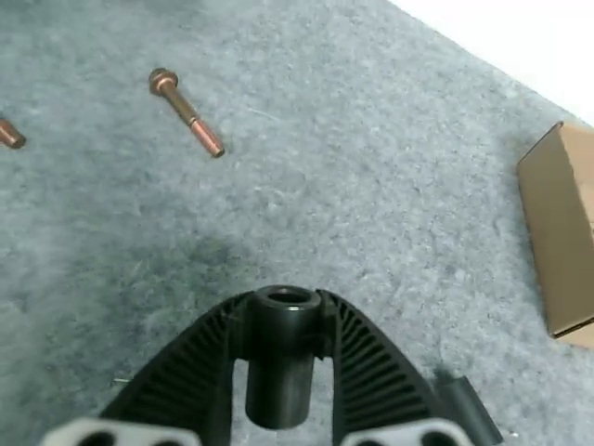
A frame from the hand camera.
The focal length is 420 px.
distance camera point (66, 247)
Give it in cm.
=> 21.9
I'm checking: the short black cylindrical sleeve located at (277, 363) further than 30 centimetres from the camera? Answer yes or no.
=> No
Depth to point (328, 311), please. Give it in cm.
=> 11.5
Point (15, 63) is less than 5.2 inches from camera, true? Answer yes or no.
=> No
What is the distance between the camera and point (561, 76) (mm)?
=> 402
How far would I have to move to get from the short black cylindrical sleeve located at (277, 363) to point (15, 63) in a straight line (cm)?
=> 28.6
